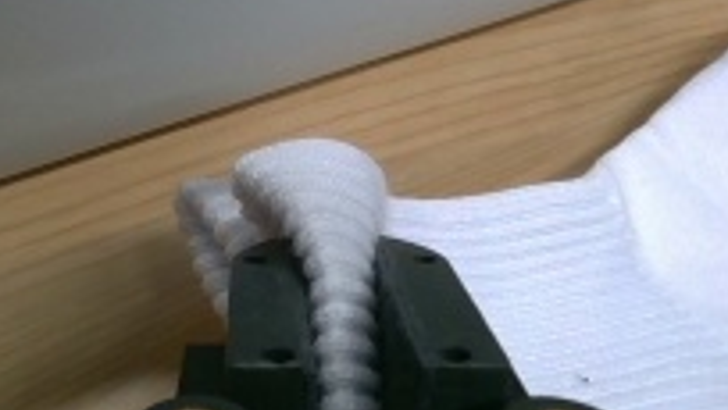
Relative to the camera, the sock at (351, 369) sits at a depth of nine centimetres.
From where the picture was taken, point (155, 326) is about eighteen centimetres away.
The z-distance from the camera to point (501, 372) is eight centimetres.
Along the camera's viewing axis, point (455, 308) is nine centimetres out.
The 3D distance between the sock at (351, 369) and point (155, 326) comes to ten centimetres.
